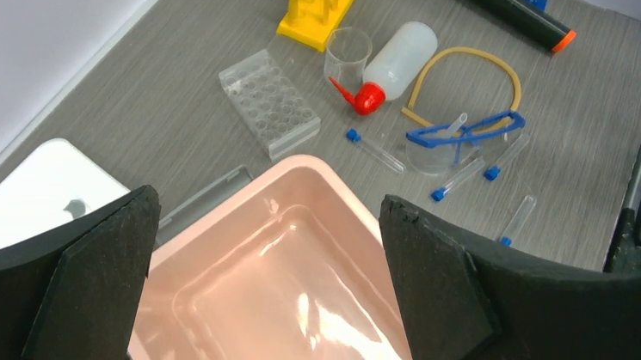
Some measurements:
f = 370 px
Left/right direction to push the glossy pink tub at [269, 287] to the blue cap at [492, 173]: right.
Sideways direction for the squeeze bottle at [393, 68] to reach alignment with the gripper, in image terms: left.
Vertical direction in the photo, the squeeze bottle to the blue cap at [492, 173]: down.
